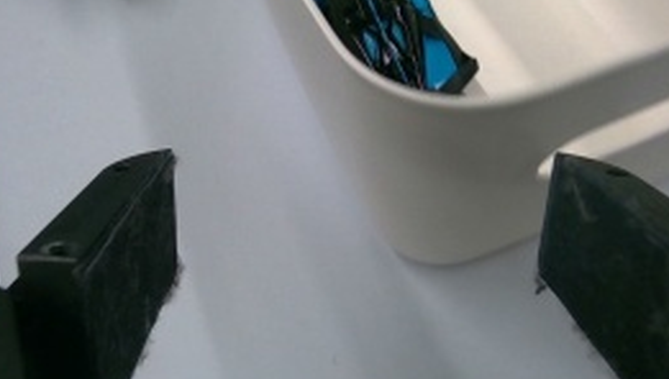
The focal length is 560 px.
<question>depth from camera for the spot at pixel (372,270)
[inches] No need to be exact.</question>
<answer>10 in.</answer>
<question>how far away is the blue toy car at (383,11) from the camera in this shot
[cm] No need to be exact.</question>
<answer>28 cm.</answer>
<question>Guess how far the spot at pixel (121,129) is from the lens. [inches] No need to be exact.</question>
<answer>12 in.</answer>
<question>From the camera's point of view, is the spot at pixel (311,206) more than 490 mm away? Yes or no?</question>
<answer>No.</answer>
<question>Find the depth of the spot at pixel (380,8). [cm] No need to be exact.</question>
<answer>28 cm.</answer>
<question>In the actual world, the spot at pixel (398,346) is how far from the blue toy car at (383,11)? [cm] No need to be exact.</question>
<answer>16 cm.</answer>
